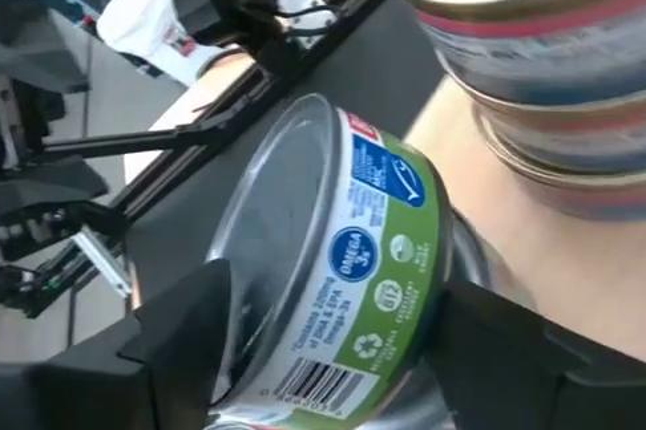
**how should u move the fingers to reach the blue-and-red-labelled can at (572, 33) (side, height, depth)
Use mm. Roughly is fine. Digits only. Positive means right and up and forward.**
(42, 58, -12)

